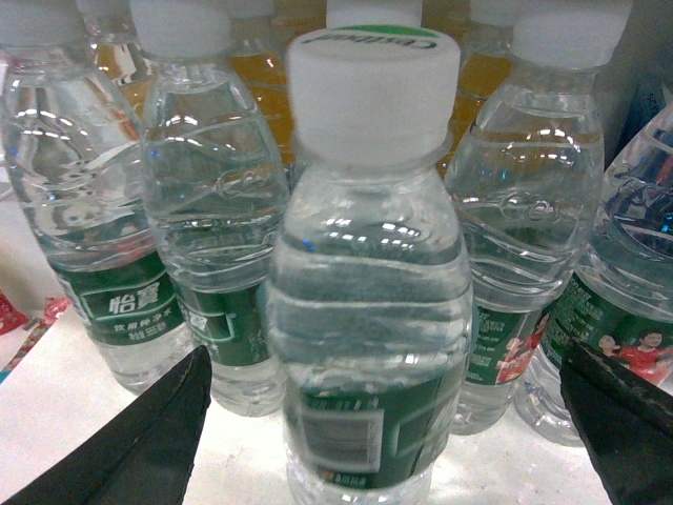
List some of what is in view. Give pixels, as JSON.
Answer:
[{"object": "water", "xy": [368, 305]}]

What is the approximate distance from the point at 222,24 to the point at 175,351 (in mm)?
181

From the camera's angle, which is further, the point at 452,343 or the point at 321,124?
the point at 452,343

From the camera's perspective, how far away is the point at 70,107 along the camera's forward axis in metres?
0.17

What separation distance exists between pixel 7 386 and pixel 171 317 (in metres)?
0.15

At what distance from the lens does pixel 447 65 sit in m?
0.07

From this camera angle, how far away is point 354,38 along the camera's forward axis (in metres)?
0.08

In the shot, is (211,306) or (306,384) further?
(211,306)

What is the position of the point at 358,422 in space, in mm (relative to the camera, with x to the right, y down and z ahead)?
(3, 39, 101)

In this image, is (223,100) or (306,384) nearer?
(306,384)

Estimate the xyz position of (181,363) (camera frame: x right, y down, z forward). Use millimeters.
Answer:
(-36, 22, 91)

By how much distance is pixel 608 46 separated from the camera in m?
0.14

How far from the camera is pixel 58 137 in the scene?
0.544 ft

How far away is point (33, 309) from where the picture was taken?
64.5 centimetres

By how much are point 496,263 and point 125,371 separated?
21.5 centimetres

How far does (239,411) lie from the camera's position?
0.26 meters

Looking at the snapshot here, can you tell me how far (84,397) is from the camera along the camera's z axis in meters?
0.27

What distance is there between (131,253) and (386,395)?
0.501 feet
